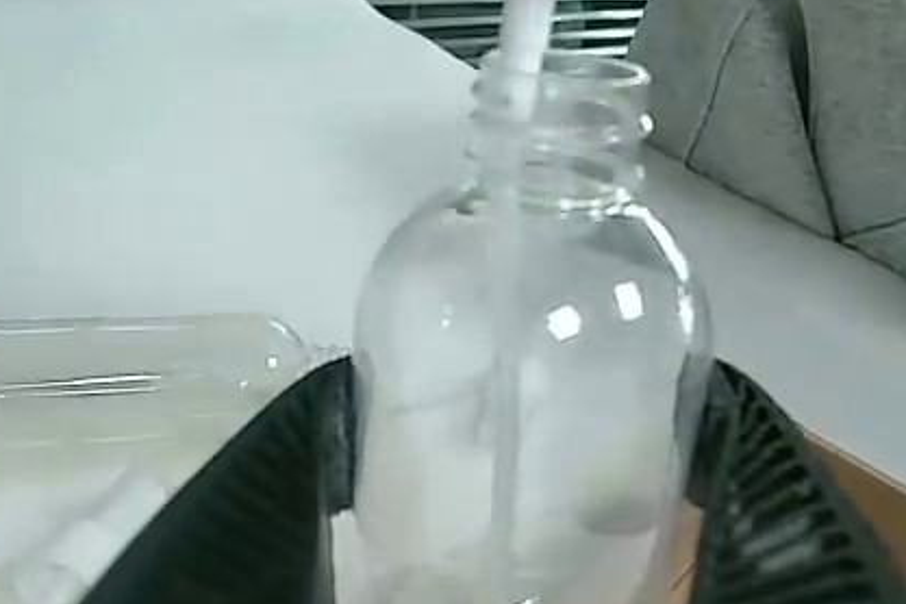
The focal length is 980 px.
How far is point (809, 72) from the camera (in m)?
0.441
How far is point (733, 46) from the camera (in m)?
0.467
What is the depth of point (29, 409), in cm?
29.6
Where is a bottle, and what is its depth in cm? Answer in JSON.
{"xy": [533, 353], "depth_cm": 11.1}
